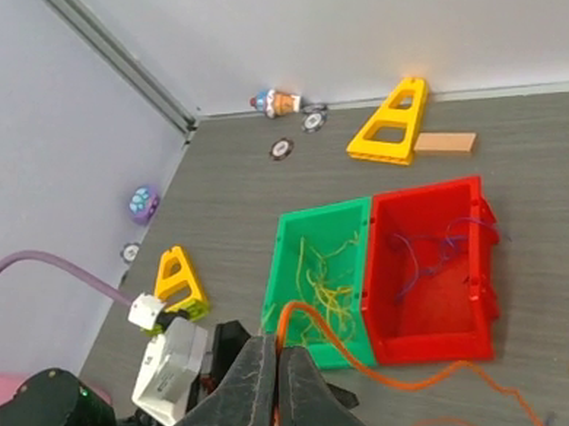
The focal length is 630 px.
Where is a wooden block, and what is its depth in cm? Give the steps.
Position in the image: (434, 143)
Endpoints: (416, 143), (474, 143)
Span in pixels = 474 - 416 = 58 px
Physical span: about 7.3 cm
Depth = focal length * physical span / span in pixels = 630 * 7.3 / 58 = 79.3 cm
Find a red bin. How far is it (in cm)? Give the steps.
Position in the image: (429, 308)
Endpoints: (429, 186), (429, 361)
Span in pixels = 361 - 186 = 175 px
Physical span: about 18.4 cm
Depth = focal length * physical span / span in pixels = 630 * 18.4 / 175 = 66.2 cm
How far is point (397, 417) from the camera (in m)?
0.650
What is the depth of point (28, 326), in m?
0.962
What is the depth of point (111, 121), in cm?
103.7
